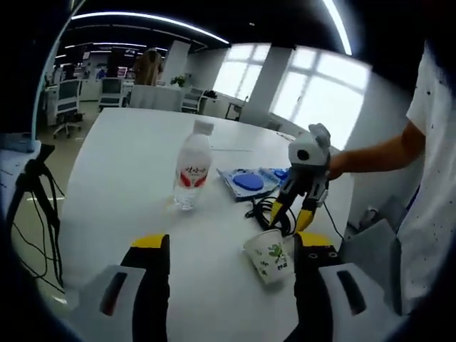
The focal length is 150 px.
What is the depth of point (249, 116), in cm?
192.6
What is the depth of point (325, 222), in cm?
41.2
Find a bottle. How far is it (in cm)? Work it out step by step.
Position in the image: (195, 156)
Edges: (177, 160), (208, 170)
Size in pixels = sqrt((208 - 177)^2 + (170 - 160)^2) = 33 px
Actual size ≈ 5.4 cm
Depth = focal length * actual size / size in pixels = 150 * 5.4 / 33 = 24.5 cm
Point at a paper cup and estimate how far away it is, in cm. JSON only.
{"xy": [265, 249], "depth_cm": 20.2}
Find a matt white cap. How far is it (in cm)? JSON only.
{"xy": [201, 127], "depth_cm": 21.8}
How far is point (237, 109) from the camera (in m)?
3.13
